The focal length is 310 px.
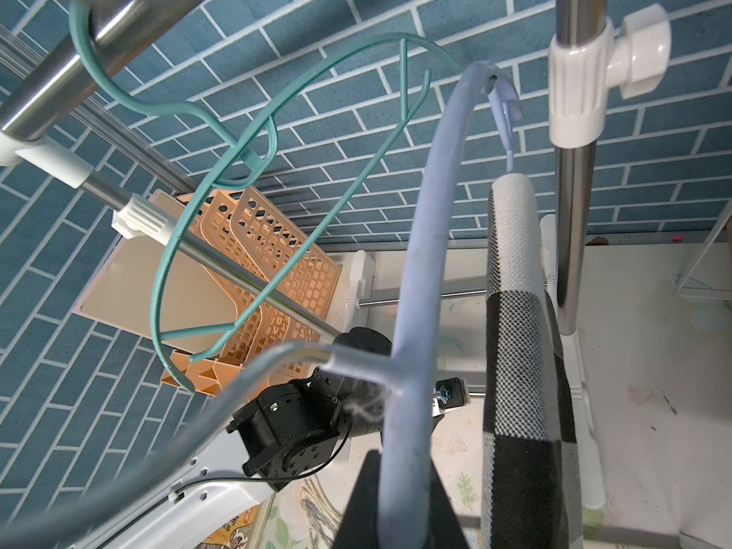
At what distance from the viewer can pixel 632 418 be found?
0.37 metres

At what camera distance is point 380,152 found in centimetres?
38.8

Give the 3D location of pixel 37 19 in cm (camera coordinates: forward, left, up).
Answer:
(48.7, 45.9, 33.3)

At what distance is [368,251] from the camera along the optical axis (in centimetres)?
71.8

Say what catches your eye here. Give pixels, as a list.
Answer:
- blue hanger (413, 266)

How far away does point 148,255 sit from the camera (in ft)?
1.96

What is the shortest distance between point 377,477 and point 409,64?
1.349 feet

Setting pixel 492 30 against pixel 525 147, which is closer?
pixel 492 30

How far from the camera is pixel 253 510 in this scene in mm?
538

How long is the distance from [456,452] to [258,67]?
1.916 ft

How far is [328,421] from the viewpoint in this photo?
0.919 feet

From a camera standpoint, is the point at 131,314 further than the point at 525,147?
Yes

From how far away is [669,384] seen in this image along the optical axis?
366mm

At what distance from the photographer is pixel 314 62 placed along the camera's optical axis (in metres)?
0.41

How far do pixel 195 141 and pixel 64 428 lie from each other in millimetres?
541

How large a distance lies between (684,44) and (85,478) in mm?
1055

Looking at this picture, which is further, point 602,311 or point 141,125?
point 141,125

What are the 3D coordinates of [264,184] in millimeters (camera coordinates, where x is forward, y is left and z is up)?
(680, 211, 176)
